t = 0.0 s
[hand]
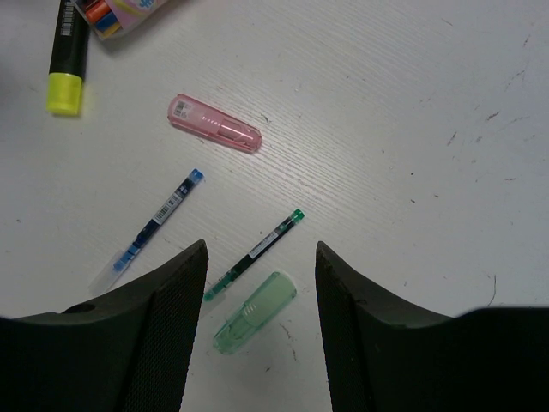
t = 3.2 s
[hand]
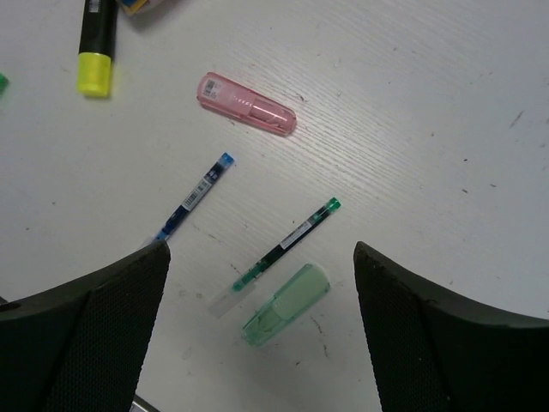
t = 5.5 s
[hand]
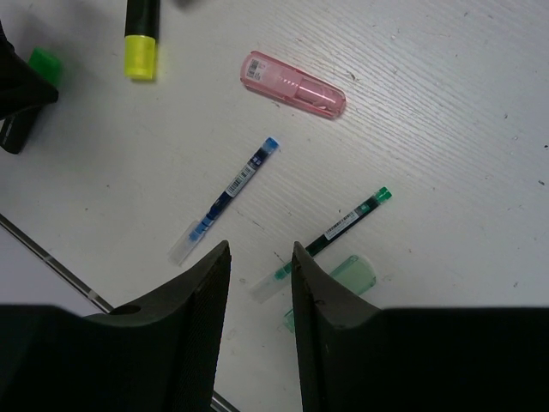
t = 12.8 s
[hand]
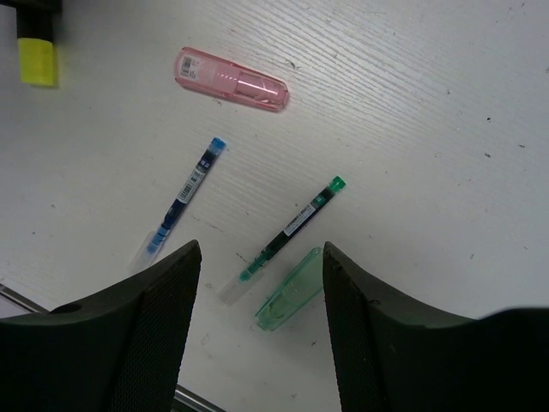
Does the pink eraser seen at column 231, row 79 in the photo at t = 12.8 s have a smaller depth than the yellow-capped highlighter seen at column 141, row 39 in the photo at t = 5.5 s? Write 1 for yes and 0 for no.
1

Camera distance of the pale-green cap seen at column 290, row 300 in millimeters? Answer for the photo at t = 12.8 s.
266 mm

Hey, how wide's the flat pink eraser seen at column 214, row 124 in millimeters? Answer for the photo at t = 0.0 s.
26 mm

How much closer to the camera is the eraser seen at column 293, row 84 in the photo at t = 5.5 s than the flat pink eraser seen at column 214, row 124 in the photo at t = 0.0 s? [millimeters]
40 mm

